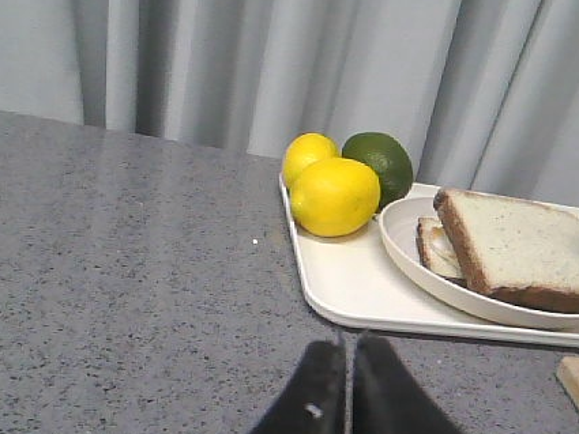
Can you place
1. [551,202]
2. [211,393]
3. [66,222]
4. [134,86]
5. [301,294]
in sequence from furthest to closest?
[551,202] → [134,86] → [66,222] → [301,294] → [211,393]

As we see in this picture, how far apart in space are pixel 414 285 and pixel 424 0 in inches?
11.97

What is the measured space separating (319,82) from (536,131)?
251 millimetres

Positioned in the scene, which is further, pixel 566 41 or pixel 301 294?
pixel 566 41

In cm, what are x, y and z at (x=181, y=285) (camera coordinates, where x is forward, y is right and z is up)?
(44.5, -7.0, -4.5)

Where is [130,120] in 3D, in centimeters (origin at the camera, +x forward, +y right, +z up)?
(68.7, -15.8, 9.6)

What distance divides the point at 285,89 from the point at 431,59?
150mm

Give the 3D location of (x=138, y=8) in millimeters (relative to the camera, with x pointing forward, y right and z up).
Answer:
(643, -139, 194)

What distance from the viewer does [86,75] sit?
674 mm

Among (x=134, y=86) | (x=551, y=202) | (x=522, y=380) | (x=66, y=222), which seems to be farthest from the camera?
(x=551, y=202)

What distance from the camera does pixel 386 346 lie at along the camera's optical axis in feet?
0.37

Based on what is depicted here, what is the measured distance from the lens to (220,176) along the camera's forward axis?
0.62m

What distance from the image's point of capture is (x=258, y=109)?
69.8 cm

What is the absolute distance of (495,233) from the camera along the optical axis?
0.49m

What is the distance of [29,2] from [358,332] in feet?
1.41

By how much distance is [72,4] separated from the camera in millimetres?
639

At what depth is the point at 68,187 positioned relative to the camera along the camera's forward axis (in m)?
0.55

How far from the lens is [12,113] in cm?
66.3

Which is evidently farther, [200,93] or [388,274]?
[200,93]

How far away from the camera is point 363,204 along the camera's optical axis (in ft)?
1.75

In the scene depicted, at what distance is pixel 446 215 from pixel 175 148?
0.947 ft

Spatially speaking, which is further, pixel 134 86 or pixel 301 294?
pixel 134 86

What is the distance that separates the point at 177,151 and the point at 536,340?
0.38m
